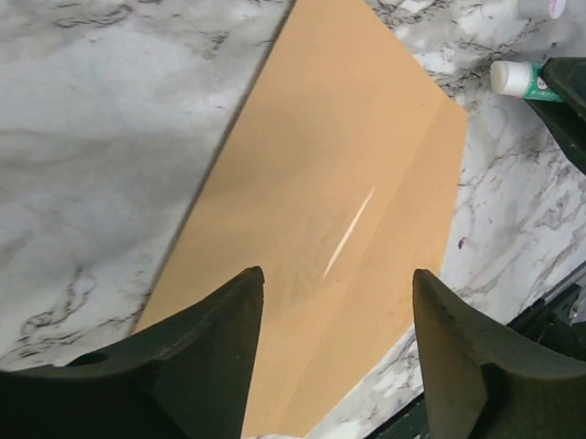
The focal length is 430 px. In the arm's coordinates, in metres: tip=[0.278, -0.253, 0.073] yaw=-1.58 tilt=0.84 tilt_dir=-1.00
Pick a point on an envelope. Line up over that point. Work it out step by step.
Envelope: at (329, 190)
Going straight down, the gripper lands at: (250, 224)
Gap right in the image ≈ 0.043 m
Gap up in the image ≈ 0.004 m
Image right, in the arm's axes = (cos(yaw), sin(yaw)) = (cos(-1.58), sin(-1.58)) = (-0.009, -1.000)
Image up, in the arm's axes = (-sin(yaw), cos(yaw)) = (1.000, -0.009)
Move = gap right × image right + gap up × image up = 0.043 × (-0.009, -1.000) + 0.004 × (1.000, -0.009) = (0.004, -0.043) m
Goal = tip + move = (0.278, -0.253) + (0.004, -0.043) = (0.282, -0.296) m
Distance to move = √(0.004² + (-0.043)²) = 0.043 m
Lined up already (within 0.02 m)? 0.043 ≥ 0.02, so no
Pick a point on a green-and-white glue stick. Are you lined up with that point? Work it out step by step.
Green-and-white glue stick: at (515, 79)
Going straight down, the gripper lands at: (250, 224)
Gap right in the image ≈ 0.151 m
Gap up in the image ≈ 0.049 m
Image right, in the arm's axes = (cos(yaw), sin(yaw)) = (cos(-1.58), sin(-1.58)) = (-0.009, -1.000)
Image up, in the arm's axes = (-sin(yaw), cos(yaw)) = (1.000, -0.009)
Move = gap right × image right + gap up × image up = 0.151 × (-0.009, -1.000) + 0.049 × (1.000, -0.009) = (0.048, -0.151) m
Goal = tip + move = (0.278, -0.253) + (0.048, -0.151) = (0.326, -0.404) m
Distance to move = √(0.048² + (-0.151)²) = 0.158 m
Lined up (within 0.02 m)? 0.158 ≥ 0.02, so no
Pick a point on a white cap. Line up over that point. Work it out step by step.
White cap: at (543, 0)
Going straight down, the gripper lands at: (250, 224)
Gap right in the image ≈ 0.191 m
Gap up in the image ≈ 0.090 m
Image right, in the arm's axes = (cos(yaw), sin(yaw)) = (cos(-1.58), sin(-1.58)) = (-0.009, -1.000)
Image up, in the arm's axes = (-sin(yaw), cos(yaw)) = (1.000, -0.009)
Move = gap right × image right + gap up × image up = 0.191 × (-0.009, -1.000) + 0.090 × (1.000, -0.009) = (0.088, -0.192) m
Goal = tip + move = (0.278, -0.253) + (0.088, -0.192) = (0.366, -0.445) m
Distance to move = √(0.088² + (-0.192)²) = 0.211 m
Lined up already (within 0.02 m)? 0.211 ≥ 0.02, so no
